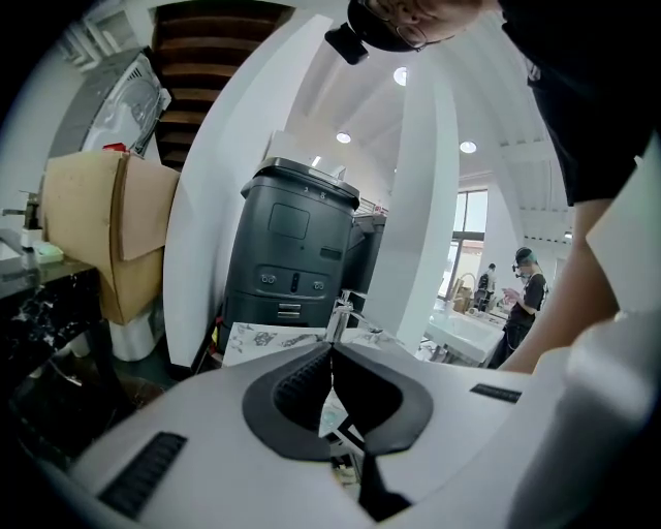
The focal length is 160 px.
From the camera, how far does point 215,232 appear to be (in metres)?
0.660

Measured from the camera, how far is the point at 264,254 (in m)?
0.599

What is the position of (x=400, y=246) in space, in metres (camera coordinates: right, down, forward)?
(0.287, -0.082, 0.613)

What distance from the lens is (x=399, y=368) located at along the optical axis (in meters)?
0.067

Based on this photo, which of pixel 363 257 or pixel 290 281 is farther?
pixel 363 257

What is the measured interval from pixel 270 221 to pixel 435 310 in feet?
3.784

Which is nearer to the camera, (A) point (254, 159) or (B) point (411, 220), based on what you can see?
(B) point (411, 220)

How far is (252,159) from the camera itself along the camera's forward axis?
3.194 feet

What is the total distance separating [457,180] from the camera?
0.551m

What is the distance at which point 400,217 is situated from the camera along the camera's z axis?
0.634 m

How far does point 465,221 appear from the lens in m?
4.510

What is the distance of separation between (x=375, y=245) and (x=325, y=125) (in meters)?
4.954

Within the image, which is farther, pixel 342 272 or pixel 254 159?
pixel 254 159

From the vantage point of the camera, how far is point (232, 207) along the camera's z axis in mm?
862

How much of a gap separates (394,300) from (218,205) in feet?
2.904

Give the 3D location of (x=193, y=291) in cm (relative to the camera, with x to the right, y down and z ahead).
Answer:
(-55.6, 10.5, 51.1)

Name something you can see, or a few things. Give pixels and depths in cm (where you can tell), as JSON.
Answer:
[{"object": "tall window", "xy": [472, 232]}, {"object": "broad curved white pillar", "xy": [418, 218], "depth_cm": 54.3}, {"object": "dark grey bin-like machine", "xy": [291, 249], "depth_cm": 63.6}]

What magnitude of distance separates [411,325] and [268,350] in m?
0.534
